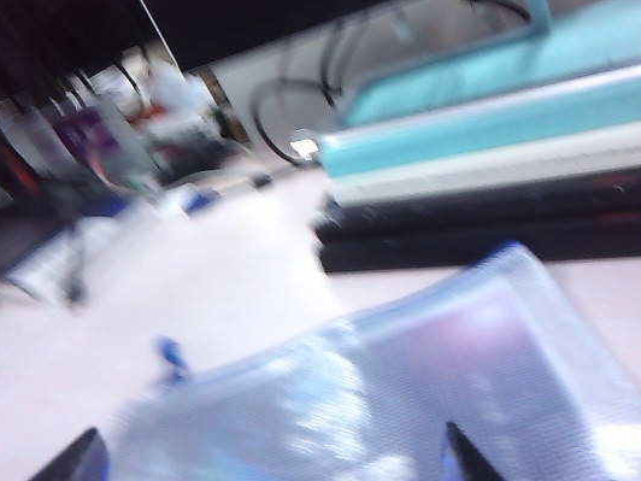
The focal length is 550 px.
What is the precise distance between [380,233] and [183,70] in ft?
0.82

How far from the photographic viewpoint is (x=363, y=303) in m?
0.42

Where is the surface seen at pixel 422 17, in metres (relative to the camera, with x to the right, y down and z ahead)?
(0.103, -0.226, 0.546)

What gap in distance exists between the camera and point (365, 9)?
16.54 inches

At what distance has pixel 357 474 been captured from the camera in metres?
0.30

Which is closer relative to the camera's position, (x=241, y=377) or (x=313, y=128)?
(x=241, y=377)

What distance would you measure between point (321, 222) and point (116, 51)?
0.56 m

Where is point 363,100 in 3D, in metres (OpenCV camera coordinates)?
(0.040, -0.130, 0.505)

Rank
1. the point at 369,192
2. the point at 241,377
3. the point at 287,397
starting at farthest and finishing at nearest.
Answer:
the point at 369,192 → the point at 241,377 → the point at 287,397

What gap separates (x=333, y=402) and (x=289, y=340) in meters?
0.08

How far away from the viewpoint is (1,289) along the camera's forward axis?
2.397 feet

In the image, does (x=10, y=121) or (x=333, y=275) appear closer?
(x=333, y=275)

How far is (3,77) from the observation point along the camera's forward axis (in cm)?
89.6

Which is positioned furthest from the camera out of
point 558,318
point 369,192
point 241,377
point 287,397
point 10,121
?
point 10,121

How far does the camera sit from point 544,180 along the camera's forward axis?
1.232 feet

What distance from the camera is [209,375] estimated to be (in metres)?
0.43

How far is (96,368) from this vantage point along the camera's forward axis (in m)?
0.50

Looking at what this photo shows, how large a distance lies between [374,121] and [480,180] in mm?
102

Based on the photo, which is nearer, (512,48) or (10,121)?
(512,48)

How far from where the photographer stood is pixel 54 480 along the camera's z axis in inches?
3.24

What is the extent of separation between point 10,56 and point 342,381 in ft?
2.75

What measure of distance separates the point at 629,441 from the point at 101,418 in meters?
0.36

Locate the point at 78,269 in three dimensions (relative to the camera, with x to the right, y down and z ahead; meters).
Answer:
(-0.307, 0.036, 0.708)
